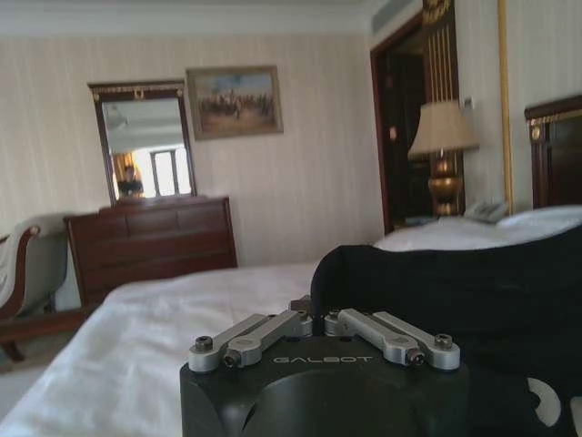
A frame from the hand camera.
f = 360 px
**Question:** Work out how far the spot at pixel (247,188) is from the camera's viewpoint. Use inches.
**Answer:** Somewhere near 130.3 in.

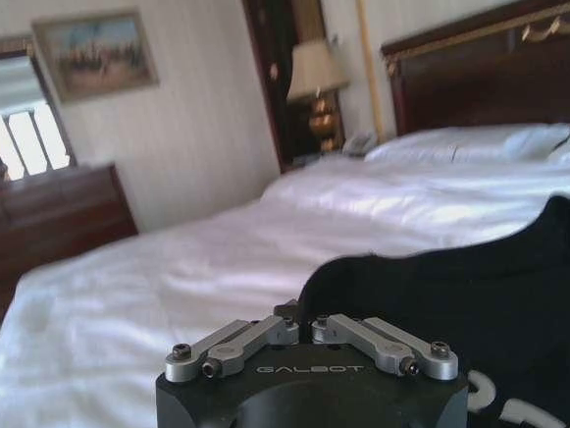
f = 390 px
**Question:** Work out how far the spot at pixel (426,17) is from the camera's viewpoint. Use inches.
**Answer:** Somewhere near 80.9 in.

